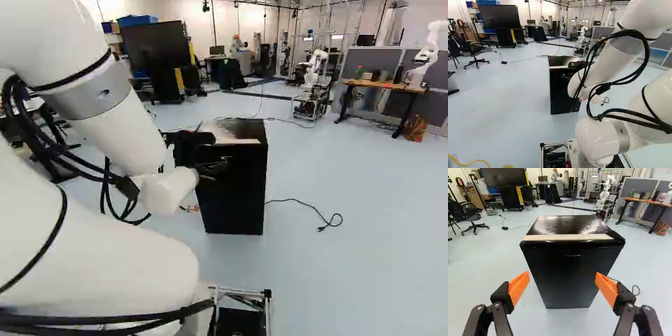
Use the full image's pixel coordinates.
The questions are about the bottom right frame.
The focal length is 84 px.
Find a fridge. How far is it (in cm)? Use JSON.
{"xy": [565, 262], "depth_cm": 44.4}
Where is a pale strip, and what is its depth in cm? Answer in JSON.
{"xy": [567, 237], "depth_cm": 41.0}
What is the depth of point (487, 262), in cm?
139.8
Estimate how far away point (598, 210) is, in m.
2.708
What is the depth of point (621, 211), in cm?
283.5
